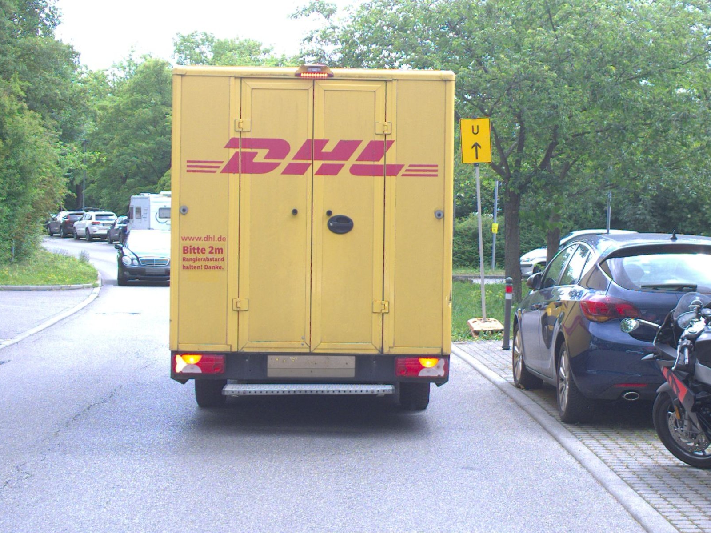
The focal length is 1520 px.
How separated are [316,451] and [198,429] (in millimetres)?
1317

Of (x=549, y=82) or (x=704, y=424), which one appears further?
(x=549, y=82)

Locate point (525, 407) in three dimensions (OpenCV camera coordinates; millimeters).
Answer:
(1485, 1220, 13256)

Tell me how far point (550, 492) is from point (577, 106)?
1457 centimetres

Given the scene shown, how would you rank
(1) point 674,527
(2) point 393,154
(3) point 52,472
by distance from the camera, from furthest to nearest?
1. (2) point 393,154
2. (3) point 52,472
3. (1) point 674,527

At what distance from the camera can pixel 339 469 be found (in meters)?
9.71

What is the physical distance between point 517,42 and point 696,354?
14916 mm

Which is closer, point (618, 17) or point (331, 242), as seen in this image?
point (331, 242)

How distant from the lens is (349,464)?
1001 cm

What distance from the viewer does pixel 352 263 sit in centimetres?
1093

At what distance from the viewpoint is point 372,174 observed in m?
10.9

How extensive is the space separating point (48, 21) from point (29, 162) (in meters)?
14.4

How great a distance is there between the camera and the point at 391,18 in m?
23.7

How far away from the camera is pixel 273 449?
34.8 feet

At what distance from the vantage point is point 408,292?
1097 centimetres

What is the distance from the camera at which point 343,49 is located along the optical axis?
83.2 ft

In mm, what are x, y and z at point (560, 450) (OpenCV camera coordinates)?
(1440, 1284, 10695)

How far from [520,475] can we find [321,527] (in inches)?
82.2

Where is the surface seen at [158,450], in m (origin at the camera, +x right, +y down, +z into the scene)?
(-1.36, 1.27, 10.55)

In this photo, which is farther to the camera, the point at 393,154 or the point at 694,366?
the point at 393,154

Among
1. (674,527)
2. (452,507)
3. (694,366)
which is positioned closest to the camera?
(674,527)

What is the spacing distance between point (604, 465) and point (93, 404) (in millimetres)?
5086

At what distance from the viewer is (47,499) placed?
28.3 ft
